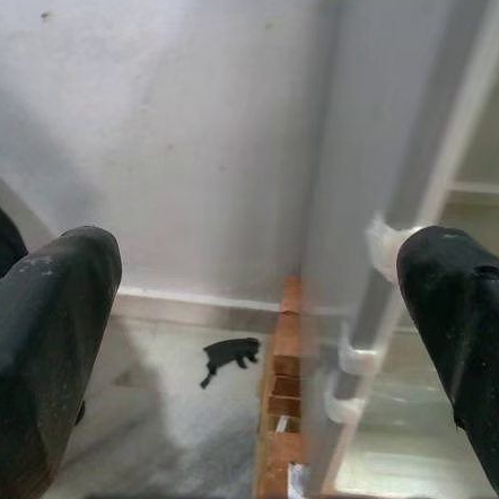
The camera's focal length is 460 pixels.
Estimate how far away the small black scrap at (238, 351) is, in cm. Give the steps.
Actual span ≈ 12.4 cm
Edge pixels: (207, 366), (258, 342)
Span in pixels = √((258 − 207)² + (366 − 342)²) = 56 px
Depth = focal length × actual span / span in pixels = 460 × 12.4 / 56 = 101.9 cm
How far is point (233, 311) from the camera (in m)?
0.991
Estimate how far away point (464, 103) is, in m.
0.239
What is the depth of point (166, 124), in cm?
74.9
